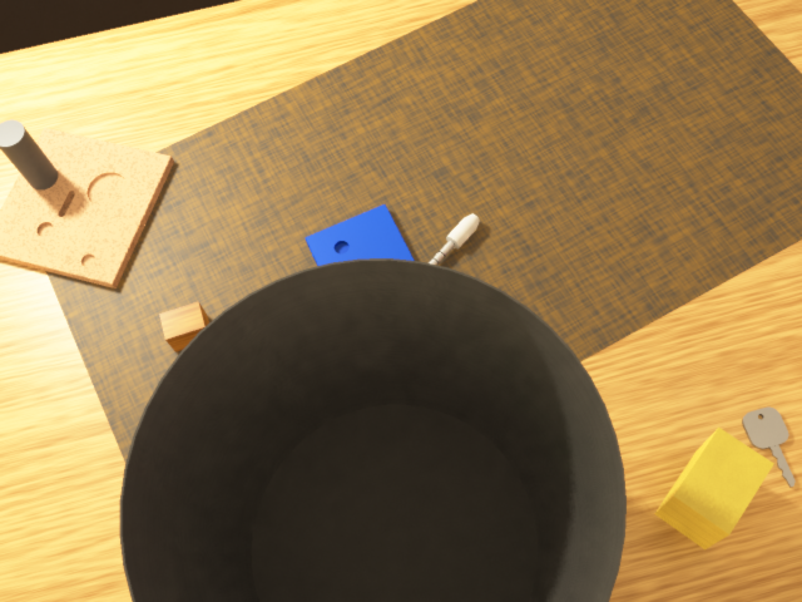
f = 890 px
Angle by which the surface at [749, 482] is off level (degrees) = 0
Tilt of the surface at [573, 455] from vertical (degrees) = 8
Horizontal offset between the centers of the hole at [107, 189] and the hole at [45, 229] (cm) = 6
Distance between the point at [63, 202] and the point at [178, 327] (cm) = 16
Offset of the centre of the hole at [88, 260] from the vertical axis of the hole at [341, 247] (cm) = 20
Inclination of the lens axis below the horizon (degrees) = 66
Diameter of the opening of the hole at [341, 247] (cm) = 1
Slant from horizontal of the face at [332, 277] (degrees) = 89
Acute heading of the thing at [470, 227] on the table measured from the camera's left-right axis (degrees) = 49
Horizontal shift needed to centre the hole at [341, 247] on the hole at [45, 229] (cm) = 24
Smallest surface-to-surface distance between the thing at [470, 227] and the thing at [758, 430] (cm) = 24
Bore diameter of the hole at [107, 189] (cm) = 3
